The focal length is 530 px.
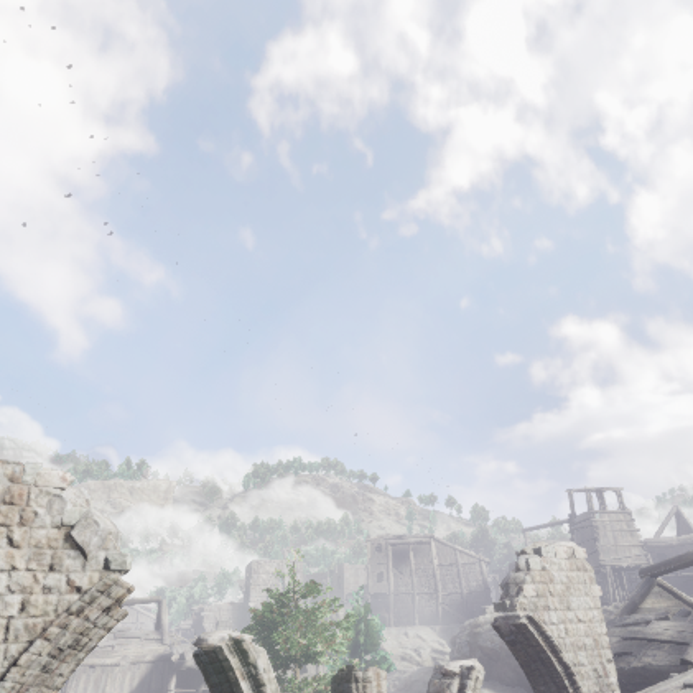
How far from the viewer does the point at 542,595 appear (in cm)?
1165

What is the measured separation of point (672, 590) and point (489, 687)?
12795mm

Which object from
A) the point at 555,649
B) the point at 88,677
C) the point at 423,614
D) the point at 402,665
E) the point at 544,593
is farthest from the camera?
the point at 423,614

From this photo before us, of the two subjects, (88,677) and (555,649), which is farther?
(88,677)

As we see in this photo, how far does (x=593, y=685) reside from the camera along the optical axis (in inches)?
442

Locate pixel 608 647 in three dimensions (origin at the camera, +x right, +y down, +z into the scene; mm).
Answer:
(6489, 7501, 12014)

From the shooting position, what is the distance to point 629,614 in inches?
638

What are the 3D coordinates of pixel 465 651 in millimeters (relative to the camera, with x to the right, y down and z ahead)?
(7145, 18338, 29477)

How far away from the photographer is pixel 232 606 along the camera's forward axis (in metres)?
58.0

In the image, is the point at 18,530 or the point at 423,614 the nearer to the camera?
the point at 18,530

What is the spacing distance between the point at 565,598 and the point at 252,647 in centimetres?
800

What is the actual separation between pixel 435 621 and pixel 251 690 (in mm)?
49751

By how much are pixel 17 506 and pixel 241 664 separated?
403cm

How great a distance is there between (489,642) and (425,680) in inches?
398

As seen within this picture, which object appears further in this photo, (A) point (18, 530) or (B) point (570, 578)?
(B) point (570, 578)

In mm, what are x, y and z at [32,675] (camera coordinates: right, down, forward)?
(-4035, 4301, 6660)

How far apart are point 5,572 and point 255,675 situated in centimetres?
383

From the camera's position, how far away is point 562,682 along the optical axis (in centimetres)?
1066

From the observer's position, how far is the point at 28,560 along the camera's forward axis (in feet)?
24.2

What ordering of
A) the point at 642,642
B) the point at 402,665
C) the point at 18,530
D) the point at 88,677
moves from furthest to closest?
the point at 402,665 → the point at 88,677 → the point at 642,642 → the point at 18,530

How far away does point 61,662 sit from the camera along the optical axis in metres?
7.04

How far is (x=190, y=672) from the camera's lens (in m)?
30.7

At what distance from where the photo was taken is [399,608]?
5165cm
